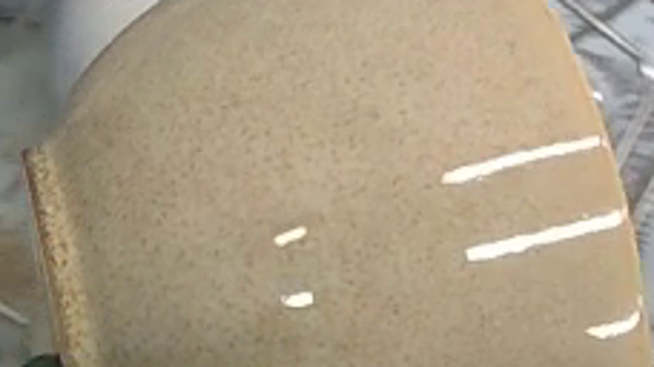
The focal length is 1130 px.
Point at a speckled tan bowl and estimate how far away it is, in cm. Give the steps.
Pixel: (345, 268)
Edge pixels: (51, 301), (633, 217)
Size in the image = sqrt((633 - 51)**2 + (301 - 217)**2) = 588 px
True size ~ 6.9 cm
Distance from the camera = focal length * true size / size in the image = 1130 * 6.9 / 588 = 13.3 cm
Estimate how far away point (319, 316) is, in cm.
12.8
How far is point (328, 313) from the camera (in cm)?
12.8
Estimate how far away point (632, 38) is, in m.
0.466
